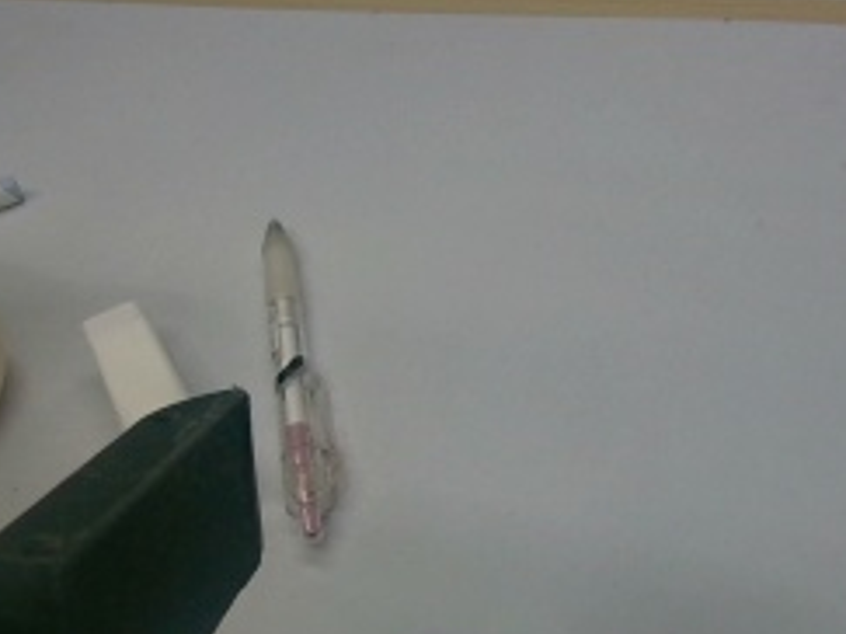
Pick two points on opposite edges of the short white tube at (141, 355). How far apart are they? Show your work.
True size ≈ 1.9 cm
Edges: (103, 374), (162, 345)
Size in the image = √((162 − 103)² + (374 − 345)²) = 66 px
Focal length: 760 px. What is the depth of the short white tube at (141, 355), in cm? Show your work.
Depth = focal length × true size ÷ size in the image = 760 × 1.9 ÷ 66 = 21.9 cm
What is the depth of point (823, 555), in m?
0.182
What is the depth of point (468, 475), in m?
0.210
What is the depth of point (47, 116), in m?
0.392
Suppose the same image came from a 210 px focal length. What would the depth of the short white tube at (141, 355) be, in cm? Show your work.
Depth = focal length × true size ÷ size in the image = 210 × 1.9 ÷ 66 = 6.0 cm
